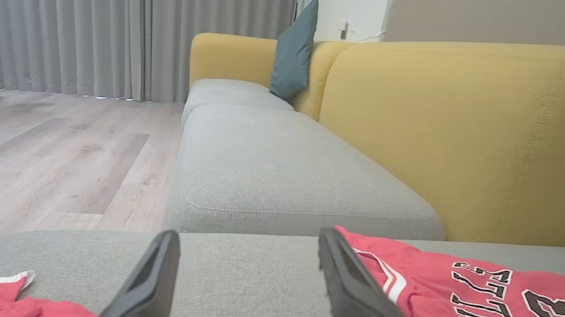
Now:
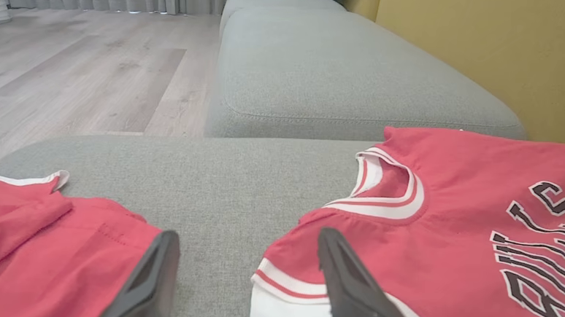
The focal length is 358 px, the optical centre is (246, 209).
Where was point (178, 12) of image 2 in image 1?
[143, 99]
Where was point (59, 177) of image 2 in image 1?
[26, 277]
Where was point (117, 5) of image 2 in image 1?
[84, 90]
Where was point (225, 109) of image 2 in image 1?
[182, 203]
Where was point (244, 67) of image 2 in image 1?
[201, 164]
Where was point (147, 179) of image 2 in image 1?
[108, 278]
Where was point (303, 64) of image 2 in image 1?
[253, 163]
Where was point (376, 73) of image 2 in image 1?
[315, 172]
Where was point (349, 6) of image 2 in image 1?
[296, 105]
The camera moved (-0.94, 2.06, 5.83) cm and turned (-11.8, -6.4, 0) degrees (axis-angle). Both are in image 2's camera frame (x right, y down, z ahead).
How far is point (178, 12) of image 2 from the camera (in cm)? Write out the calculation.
In image 1: (143, 99)
Lens distortion: small
Without the rotation = (143, 99) rotated by (11.8, 6.4, 0) degrees = (178, 16)
Disparity in y = 16 - 12 = 4 px, too small to triangulate
Estimated depth ≈ 327.5 cm
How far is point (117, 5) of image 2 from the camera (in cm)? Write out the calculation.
In image 1: (84, 90)
Lens distortion: small
Without the rotation = (84, 90) rotated by (11.8, 6.4, 0) degrees = (117, 9)
Disparity in y = 9 - 5 = 4 px, too small to triangulate
Estimated depth ≈ 326.2 cm
